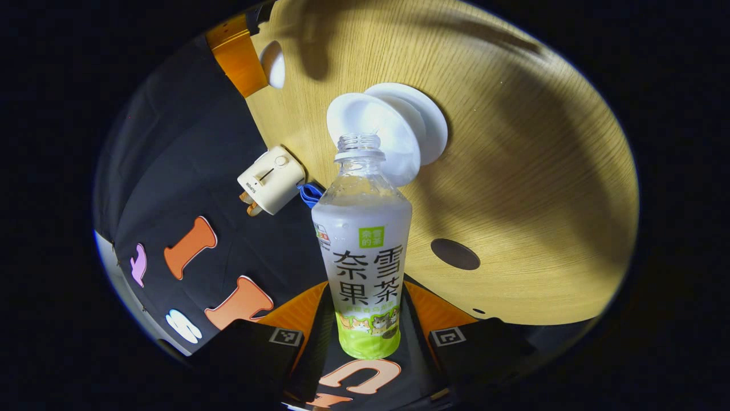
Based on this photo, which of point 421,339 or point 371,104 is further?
point 371,104

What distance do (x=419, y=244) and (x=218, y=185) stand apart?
81.9cm

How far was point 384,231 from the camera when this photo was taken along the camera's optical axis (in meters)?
0.090

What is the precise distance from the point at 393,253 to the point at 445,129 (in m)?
0.128

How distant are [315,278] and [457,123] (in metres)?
0.603

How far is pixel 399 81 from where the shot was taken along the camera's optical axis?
0.126 meters

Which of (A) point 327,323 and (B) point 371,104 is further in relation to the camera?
(B) point 371,104

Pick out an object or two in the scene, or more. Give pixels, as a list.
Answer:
- water bottle (365, 250)

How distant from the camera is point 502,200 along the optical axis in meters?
0.153

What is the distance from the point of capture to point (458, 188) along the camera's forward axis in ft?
0.622

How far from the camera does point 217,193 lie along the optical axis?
59.0 cm

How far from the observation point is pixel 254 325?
62 mm

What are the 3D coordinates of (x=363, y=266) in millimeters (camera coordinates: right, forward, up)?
(-1, 93, -35)

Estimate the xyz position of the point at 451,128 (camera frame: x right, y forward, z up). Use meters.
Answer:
(0.078, 0.137, 0.084)

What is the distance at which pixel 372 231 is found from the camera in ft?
0.290

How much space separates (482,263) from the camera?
260mm

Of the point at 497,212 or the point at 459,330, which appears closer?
the point at 459,330

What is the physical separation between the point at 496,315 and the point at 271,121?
36.75 inches
